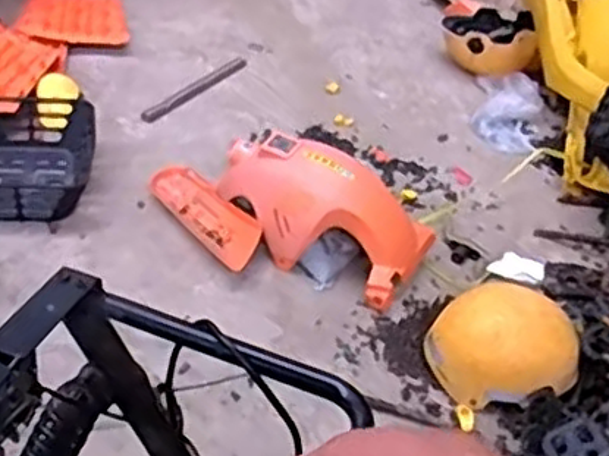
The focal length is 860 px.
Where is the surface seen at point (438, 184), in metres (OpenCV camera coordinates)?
(0.329, -0.108, 2.164)

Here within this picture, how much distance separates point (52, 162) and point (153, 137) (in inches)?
11.12

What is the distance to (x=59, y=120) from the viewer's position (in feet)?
6.806

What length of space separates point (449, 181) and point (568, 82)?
0.464m

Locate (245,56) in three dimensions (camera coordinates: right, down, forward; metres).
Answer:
(-0.179, -0.520, 2.625)

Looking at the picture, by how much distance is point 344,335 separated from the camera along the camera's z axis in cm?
166.2

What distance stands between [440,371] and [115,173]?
88.6cm

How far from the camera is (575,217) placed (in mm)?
2121

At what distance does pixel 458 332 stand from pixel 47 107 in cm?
115.1

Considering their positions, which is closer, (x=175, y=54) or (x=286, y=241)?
(x=286, y=241)

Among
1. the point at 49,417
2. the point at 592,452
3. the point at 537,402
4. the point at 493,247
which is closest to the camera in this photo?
the point at 49,417

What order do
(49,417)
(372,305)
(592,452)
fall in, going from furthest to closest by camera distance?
(372,305), (592,452), (49,417)

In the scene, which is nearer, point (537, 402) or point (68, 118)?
point (537, 402)

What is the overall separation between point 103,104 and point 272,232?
75.6 centimetres

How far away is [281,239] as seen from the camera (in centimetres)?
173.7

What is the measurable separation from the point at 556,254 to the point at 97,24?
1.470 m

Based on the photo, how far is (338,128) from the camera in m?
2.317

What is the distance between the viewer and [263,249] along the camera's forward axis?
5.874 ft

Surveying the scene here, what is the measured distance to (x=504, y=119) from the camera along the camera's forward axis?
2433 millimetres

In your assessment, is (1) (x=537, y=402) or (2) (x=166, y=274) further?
(2) (x=166, y=274)

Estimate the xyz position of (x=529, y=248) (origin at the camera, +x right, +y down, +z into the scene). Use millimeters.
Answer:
(509, 47, 1998)

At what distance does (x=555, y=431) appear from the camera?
1415 mm

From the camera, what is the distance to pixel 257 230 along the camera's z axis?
1.790 meters
